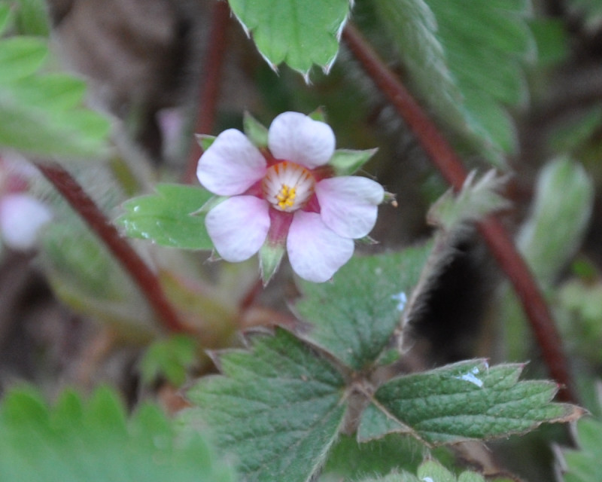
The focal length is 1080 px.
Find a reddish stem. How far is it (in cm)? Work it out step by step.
Position in the image: (484, 226)
Edge pixels: (349, 24), (575, 401)
Apparent size = sqrt((575 - 349)**2 + (401 - 24)**2) = 440 px
Physical size ~ 4.3 cm
Depth = focal length * physical size / apparent size = 1080 * 4.3 / 440 = 10.6 cm
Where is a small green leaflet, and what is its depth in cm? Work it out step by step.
Position in the image: (463, 404)
Edge pixels: (366, 410), (581, 410)
Apparent size = 581 - 366 = 215 px
Physical size ~ 1.7 cm
Depth = focal length * physical size / apparent size = 1080 * 1.7 / 215 = 8.5 cm
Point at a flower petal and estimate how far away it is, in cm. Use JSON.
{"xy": [316, 248], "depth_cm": 8.0}
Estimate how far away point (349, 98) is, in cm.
12.5
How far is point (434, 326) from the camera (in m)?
0.129
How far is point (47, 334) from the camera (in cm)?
13.8
